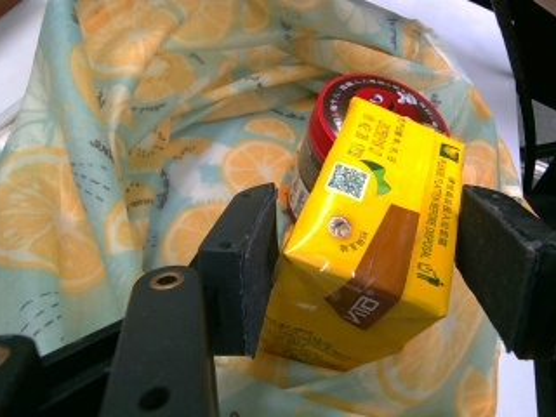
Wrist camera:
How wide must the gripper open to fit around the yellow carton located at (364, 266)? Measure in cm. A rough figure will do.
About 4 cm.
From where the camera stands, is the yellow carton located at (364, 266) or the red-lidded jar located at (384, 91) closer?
the yellow carton
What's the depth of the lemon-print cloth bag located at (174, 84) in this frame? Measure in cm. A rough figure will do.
About 20 cm from the camera.
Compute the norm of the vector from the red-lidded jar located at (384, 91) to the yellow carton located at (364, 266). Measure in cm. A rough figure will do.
Estimated: 12 cm.
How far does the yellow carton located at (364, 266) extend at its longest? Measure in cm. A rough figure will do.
It measures roughly 8 cm.
